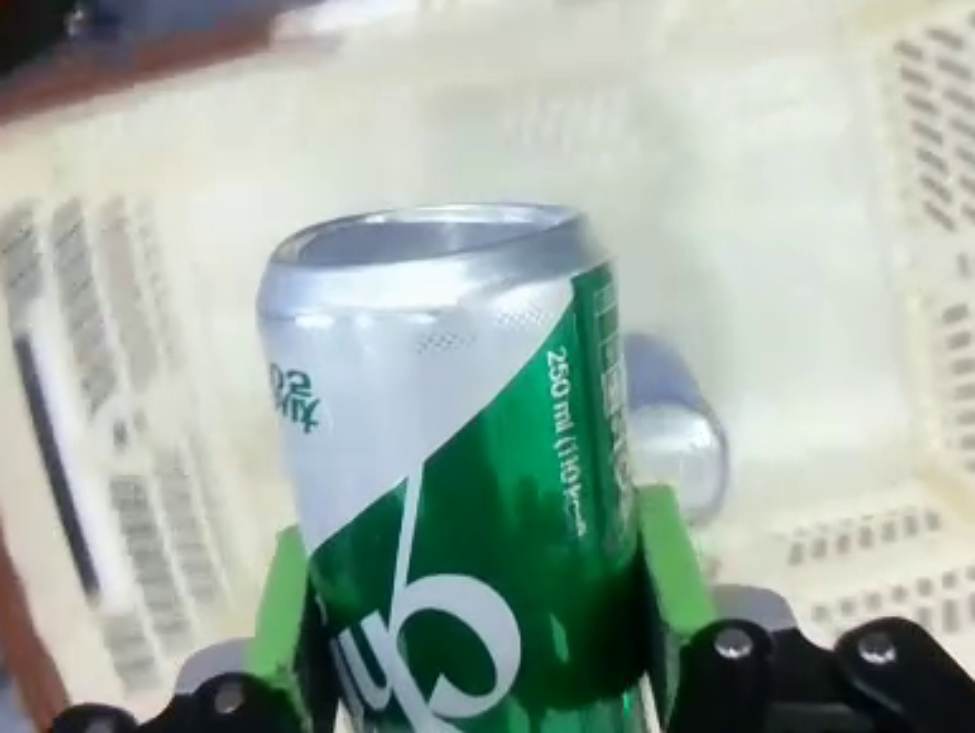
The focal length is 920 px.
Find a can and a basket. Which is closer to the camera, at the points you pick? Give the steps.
Can: at (443, 337), depth ≈ 11.0 cm
Basket: at (837, 132), depth ≈ 40.5 cm
Depths: 11.0 < 40.5
Closer to the camera: can
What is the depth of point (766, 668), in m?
0.100
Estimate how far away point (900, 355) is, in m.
0.416
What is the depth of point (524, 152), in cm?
42.0
